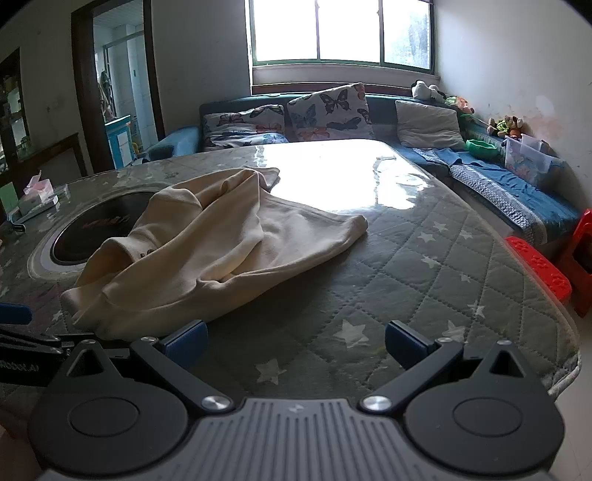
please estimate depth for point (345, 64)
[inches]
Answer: It's about 90.3 inches away.
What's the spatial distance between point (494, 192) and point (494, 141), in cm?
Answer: Just about 84.6 centimetres.
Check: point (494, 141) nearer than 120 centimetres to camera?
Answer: no
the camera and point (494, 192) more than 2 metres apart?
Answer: no
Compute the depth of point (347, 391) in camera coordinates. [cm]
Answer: Its depth is about 16.7 centimetres.
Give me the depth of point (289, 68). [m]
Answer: It's 2.275 metres away.
